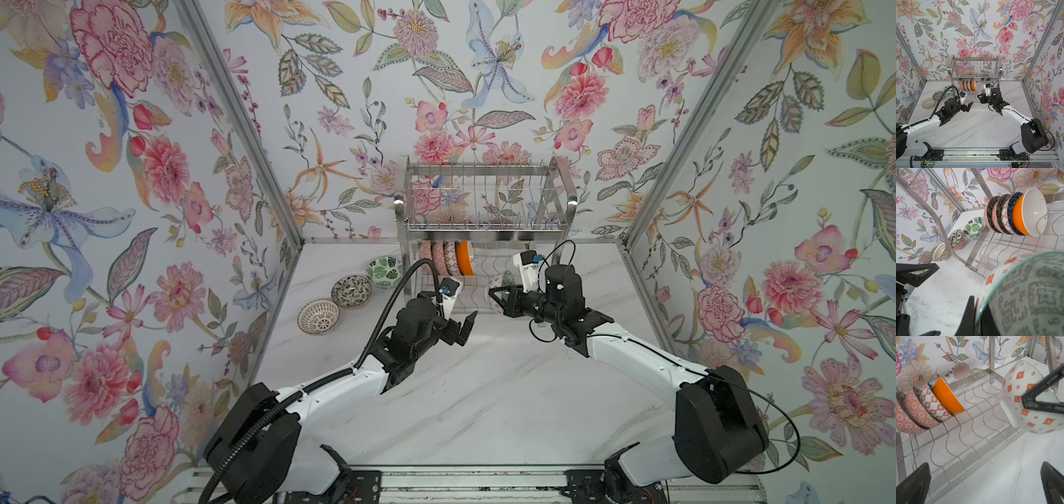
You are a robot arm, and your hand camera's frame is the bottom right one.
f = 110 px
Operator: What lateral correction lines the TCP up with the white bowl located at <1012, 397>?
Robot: Right by 3.2 centimeters
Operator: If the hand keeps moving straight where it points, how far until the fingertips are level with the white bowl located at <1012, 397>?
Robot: 6.5 centimeters
